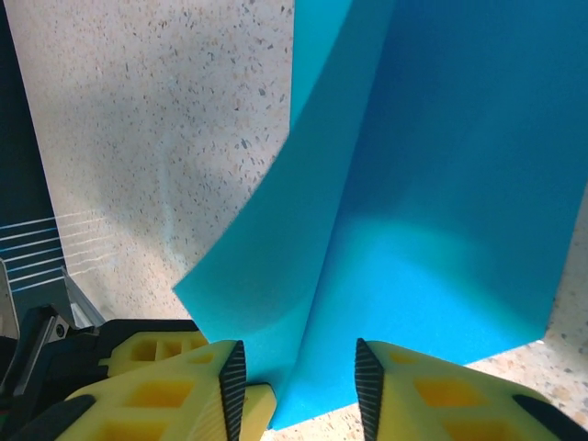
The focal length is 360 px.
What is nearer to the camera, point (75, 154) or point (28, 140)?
point (75, 154)

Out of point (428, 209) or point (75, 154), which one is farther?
point (75, 154)

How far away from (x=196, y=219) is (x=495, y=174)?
171 mm

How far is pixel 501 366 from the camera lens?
0.339 feet

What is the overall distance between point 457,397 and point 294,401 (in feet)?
0.390

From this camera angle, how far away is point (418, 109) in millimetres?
103

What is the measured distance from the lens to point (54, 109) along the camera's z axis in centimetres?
42.0

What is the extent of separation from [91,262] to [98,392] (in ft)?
1.496

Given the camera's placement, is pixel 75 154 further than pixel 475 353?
Yes

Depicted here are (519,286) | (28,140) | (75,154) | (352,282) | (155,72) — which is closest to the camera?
(519,286)

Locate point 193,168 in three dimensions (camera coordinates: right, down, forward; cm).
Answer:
(-5.9, -3.2, 20.8)

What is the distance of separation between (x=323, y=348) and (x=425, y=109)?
105mm

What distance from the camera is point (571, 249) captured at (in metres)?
0.085

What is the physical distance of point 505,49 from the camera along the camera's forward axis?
84 millimetres

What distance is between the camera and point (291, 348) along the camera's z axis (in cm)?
15.3

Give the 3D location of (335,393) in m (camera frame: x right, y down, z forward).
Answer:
(0.018, 0.075, 0.158)

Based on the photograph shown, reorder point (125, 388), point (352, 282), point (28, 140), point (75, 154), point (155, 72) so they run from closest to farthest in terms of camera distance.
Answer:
point (125, 388)
point (352, 282)
point (155, 72)
point (75, 154)
point (28, 140)

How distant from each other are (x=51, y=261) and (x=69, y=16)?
463 millimetres

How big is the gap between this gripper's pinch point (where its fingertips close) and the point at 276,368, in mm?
66

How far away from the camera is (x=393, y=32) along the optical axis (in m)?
0.103

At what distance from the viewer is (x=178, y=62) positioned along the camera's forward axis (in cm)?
19.3

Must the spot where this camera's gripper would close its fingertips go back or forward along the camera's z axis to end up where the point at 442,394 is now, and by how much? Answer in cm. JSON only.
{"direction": "back", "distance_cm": 2.3}

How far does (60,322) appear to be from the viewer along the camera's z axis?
16.3cm

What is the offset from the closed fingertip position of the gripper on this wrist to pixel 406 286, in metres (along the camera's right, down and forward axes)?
(0.036, -0.014, 0.027)

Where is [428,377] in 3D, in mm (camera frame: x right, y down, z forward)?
(26, 29, 68)

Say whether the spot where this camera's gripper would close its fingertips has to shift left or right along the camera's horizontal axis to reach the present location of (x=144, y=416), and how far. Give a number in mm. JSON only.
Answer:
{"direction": "left", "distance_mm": 25}

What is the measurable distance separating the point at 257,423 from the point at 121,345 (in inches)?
2.42
